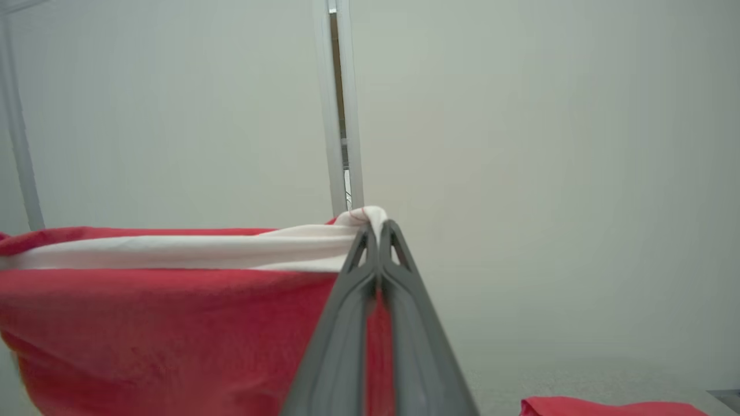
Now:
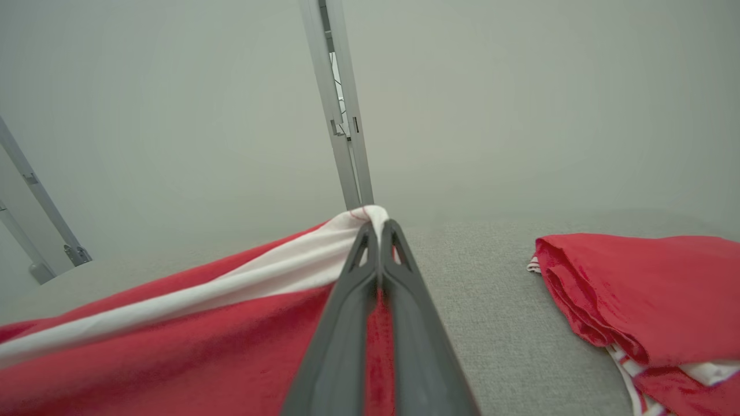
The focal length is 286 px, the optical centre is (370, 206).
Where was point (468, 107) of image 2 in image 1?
[462, 238]
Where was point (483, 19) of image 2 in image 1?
[475, 171]
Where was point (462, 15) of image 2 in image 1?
[457, 166]
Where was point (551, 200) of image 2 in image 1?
[543, 329]
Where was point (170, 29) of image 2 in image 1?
[213, 149]
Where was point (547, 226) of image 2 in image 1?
[535, 376]
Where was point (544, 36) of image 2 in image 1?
[526, 187]
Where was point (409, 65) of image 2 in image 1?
[412, 199]
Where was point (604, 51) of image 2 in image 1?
[578, 203]
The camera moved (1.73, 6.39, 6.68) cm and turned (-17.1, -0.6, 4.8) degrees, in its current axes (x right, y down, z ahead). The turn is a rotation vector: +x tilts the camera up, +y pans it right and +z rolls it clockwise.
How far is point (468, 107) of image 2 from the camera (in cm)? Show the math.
Same point in image 1: (462, 238)
Lens distortion: small
Corrected for the turn = (462, 238) rotated by (17.1, 0.6, -4.8) degrees = (466, 144)
Parallax in y = 144 - 107 = 37 px
Pixels from centre = 144 - 206 = -62 px
Depth = (focal length × move down - pixels from centre × move ahead) / parallax = (286 × 6.39 - (-62) × 6.68) / 37 = (1827.54 - (-414.16)) / 37 = 2241.7 / 37 = 60.6 cm
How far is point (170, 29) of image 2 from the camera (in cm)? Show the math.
Same point in image 1: (213, 149)
Lens distortion: too large to triangulate
Depth ≈ 61.1 cm
